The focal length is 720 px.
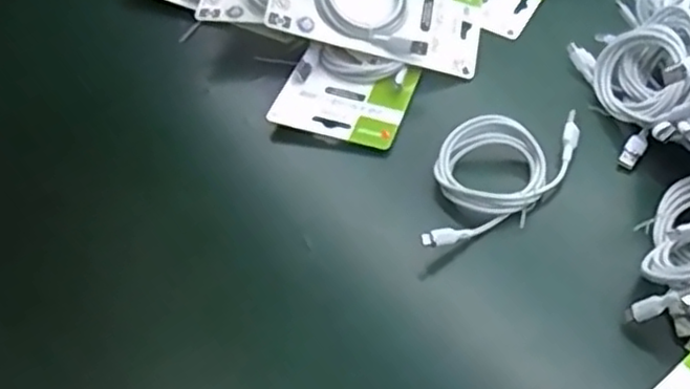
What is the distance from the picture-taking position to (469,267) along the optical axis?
19.33 inches

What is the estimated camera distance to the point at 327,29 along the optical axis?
1.916 feet

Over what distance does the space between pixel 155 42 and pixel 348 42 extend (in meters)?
0.186

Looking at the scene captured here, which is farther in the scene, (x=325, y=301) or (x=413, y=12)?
(x=413, y=12)

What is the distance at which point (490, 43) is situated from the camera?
2.027 ft

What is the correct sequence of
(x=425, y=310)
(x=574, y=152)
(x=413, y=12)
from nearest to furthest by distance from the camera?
(x=425, y=310) → (x=574, y=152) → (x=413, y=12)

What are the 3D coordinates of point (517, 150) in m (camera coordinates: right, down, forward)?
(0.129, -0.033, 0.530)

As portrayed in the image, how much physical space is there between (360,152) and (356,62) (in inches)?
3.24

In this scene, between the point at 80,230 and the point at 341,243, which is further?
the point at 80,230

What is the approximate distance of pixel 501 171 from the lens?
540 millimetres

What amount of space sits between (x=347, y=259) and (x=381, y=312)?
0.043 metres

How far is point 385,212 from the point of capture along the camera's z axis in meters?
0.513

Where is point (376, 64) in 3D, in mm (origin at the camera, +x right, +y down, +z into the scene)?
(27, -107, 590)

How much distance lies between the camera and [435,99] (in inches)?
23.50

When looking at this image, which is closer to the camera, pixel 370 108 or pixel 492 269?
pixel 492 269

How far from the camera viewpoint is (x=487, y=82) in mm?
600

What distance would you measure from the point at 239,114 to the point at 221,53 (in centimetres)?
7.9

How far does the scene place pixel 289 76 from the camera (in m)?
0.596

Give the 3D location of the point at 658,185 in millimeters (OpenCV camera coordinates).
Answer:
(232, -7, 517)

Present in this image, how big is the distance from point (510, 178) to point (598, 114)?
0.100 meters

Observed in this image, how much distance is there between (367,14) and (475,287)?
241 millimetres

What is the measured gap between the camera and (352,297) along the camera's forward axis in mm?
488

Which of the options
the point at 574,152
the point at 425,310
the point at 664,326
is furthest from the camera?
the point at 574,152
